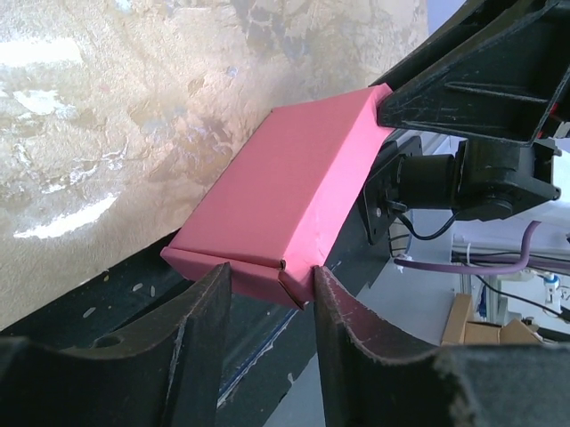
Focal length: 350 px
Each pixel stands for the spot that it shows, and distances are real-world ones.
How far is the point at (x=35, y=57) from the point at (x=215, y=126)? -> 9.2 centimetres
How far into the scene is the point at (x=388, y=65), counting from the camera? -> 44.5 centimetres
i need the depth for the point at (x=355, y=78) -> 36.8 centimetres
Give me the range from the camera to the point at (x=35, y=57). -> 13.1 centimetres
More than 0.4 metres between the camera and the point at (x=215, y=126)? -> no
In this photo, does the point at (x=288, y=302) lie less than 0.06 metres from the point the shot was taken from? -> no
